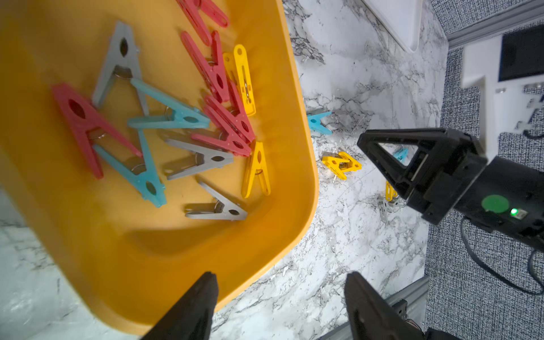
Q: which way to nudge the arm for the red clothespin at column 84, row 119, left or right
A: Left
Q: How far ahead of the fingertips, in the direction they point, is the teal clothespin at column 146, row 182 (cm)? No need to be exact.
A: 6 cm
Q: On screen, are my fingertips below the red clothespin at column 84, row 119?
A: Yes
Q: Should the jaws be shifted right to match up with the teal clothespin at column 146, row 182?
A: No
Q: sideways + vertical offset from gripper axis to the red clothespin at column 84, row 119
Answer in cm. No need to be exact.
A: Left: 12 cm, then up: 6 cm
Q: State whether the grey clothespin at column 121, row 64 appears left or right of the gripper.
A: Left
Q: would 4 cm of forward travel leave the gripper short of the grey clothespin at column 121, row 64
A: Yes
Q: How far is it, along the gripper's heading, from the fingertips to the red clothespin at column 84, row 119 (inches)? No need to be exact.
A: 2 in
